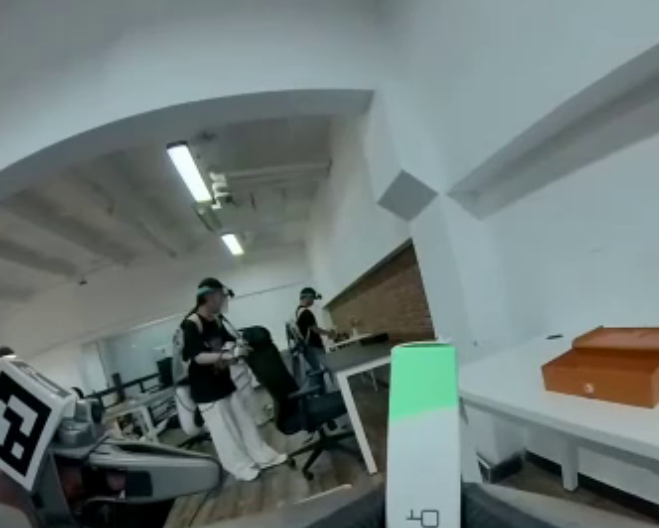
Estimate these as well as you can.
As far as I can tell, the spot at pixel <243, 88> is 1.6 m from the camera.
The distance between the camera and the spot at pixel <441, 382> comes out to 0.1 m.
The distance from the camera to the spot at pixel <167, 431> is 4.6 m.
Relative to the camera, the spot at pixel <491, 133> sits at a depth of 1.1 m.
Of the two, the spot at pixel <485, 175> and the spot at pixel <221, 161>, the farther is the spot at pixel <221, 161>.
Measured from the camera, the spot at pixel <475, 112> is 1.1 m away.
